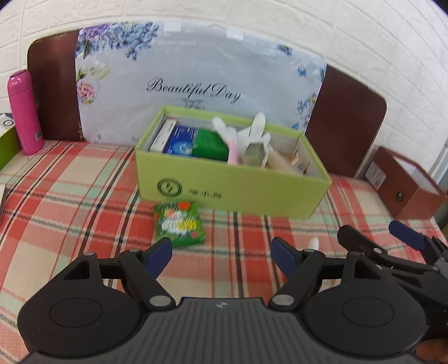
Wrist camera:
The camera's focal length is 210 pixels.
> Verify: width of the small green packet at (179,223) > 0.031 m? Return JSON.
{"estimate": true}
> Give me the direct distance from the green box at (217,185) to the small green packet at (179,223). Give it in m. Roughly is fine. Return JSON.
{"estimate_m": 0.07}
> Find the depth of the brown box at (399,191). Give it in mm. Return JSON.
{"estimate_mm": 371}
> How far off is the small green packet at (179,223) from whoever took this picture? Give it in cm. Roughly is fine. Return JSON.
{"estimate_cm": 26}
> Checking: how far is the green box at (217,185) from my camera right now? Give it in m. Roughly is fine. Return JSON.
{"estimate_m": 0.28}
